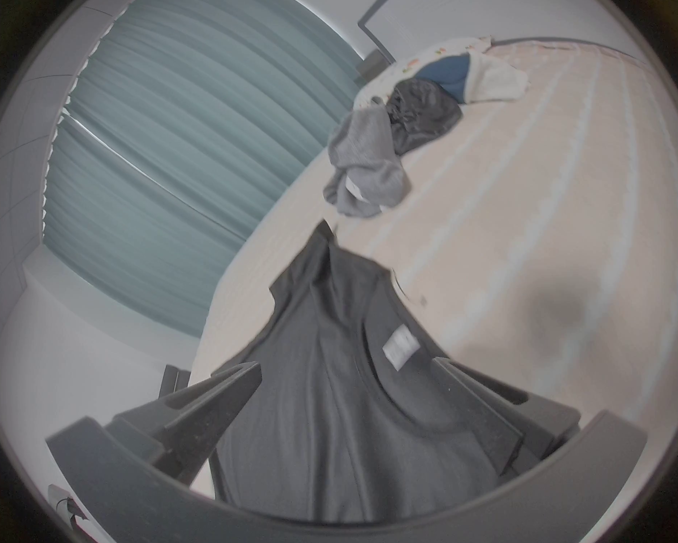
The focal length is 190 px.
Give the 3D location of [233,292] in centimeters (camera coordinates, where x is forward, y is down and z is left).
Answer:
(72.8, 9.0, 45.0)

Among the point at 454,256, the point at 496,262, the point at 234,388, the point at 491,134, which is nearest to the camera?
the point at 234,388

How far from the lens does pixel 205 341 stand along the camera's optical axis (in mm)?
747

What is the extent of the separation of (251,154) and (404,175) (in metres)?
1.299

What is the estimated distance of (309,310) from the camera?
26.1 cm

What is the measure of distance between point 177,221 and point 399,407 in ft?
5.913

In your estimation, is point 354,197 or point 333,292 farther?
point 354,197

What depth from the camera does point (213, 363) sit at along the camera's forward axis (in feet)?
1.661

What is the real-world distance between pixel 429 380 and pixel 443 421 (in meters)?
0.032

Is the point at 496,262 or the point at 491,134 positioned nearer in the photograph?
the point at 496,262

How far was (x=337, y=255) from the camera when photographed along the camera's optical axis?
10.50 inches

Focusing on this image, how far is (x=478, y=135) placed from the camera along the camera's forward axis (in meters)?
0.196

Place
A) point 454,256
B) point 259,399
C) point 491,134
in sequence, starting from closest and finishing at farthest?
point 454,256 < point 491,134 < point 259,399

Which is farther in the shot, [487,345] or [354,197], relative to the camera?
[354,197]

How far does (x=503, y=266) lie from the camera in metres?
0.122

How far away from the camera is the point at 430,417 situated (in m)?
0.107

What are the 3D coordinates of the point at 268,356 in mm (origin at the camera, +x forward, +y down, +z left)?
(285, 142, 118)

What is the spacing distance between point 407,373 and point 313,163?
3.493 ft

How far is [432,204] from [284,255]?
36.4 cm

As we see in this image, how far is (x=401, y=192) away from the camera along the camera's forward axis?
0.790ft

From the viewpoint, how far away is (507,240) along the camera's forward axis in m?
0.127

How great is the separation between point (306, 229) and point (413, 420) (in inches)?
16.47

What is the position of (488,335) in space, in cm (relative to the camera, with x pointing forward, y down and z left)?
(11.0, 4.7, -10.9)
